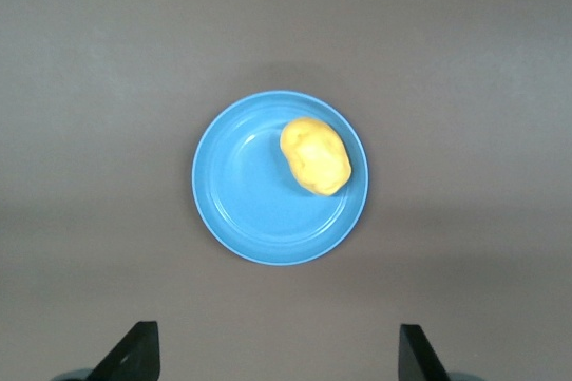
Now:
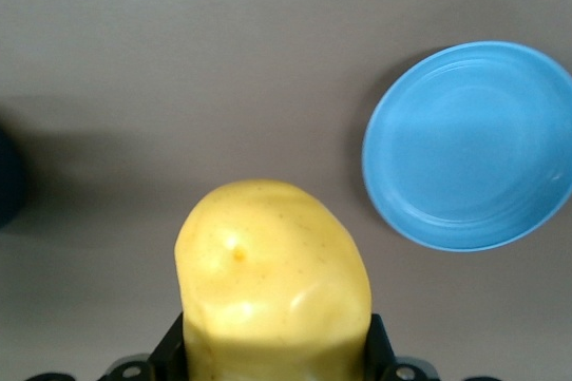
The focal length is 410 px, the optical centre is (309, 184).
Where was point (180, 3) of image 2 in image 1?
[49, 53]
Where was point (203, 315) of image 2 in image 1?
moved
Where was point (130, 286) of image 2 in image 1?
out of view
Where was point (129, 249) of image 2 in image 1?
out of view
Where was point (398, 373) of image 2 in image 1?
on the gripper
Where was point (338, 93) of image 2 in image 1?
[176, 130]
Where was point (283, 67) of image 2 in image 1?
[131, 107]
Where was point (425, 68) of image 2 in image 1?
[241, 110]
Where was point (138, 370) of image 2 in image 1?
on the gripper
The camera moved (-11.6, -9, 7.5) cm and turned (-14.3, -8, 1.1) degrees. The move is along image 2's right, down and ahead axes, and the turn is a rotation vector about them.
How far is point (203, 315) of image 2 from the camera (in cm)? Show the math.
In image 1: it moved, so can't triangulate
Depth by eye ≈ 12.2 cm
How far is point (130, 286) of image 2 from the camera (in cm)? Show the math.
In image 1: out of view, so can't triangulate
Depth by eye ≈ 47.8 cm
